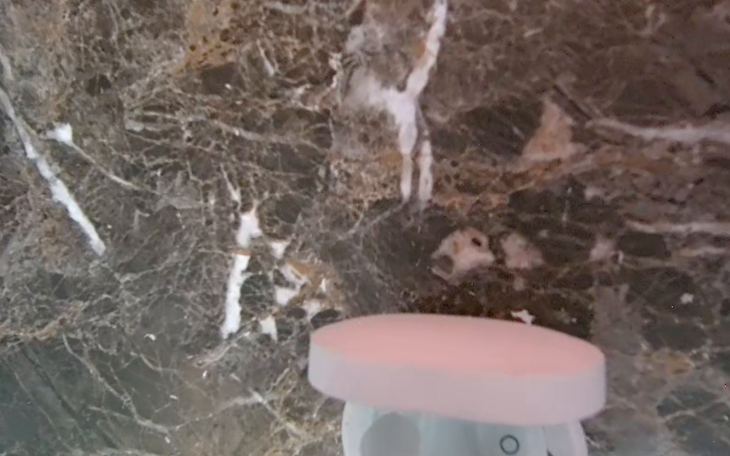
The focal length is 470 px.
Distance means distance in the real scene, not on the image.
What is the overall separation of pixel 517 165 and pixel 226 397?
0.112 meters

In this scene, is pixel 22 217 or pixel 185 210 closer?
pixel 185 210

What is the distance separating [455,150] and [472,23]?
0.032 meters

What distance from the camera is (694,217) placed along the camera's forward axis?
0.111 m

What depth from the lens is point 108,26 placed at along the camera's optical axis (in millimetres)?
167

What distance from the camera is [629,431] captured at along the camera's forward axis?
11.5 centimetres

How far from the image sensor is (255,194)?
149 mm

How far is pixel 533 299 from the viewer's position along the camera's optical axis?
0.123 metres

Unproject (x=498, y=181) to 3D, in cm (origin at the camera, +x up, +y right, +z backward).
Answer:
(1.1, 3.6, -12.6)

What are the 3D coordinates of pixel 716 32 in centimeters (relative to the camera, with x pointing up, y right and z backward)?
(4.3, 8.3, -11.0)

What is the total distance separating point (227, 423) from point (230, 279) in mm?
44

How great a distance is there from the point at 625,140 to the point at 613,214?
17 millimetres

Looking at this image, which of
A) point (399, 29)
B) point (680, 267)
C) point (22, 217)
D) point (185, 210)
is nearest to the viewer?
point (680, 267)

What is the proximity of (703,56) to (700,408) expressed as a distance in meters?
0.079

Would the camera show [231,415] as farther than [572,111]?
Yes

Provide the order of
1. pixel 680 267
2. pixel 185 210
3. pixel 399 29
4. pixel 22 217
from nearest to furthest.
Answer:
pixel 680 267 < pixel 399 29 < pixel 185 210 < pixel 22 217

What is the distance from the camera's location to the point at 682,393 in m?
0.112

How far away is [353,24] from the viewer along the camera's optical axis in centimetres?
13.9

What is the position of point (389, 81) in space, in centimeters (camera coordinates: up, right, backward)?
(3.8, 0.7, -13.6)

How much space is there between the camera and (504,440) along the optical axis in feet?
0.330

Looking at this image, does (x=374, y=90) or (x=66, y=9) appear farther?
(x=66, y=9)

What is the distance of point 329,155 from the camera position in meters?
0.142
